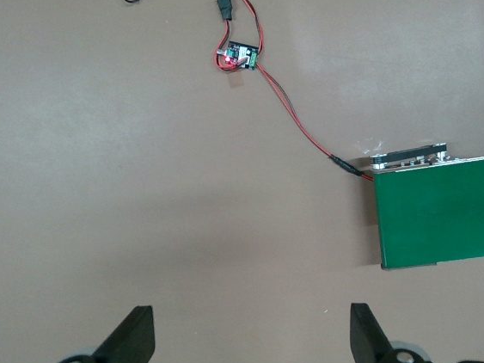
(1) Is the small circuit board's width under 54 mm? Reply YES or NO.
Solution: YES
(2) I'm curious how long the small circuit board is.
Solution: 52 mm
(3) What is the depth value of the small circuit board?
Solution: 526 mm
